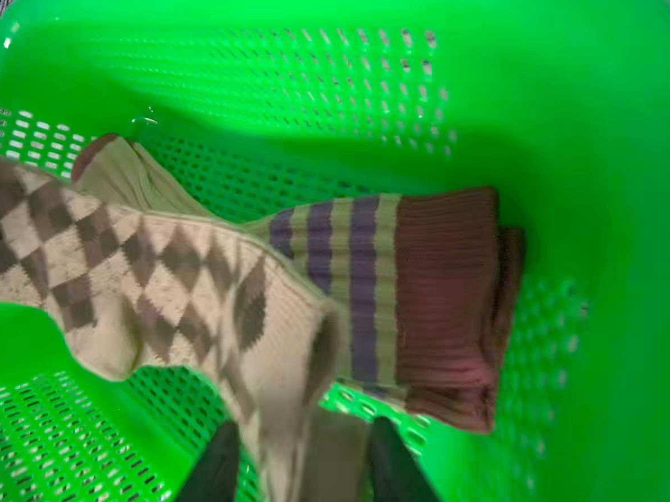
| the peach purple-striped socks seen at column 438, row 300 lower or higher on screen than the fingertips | higher |
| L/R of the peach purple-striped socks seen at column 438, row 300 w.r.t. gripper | right |
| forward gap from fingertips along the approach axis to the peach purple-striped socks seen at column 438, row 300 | 56 mm |
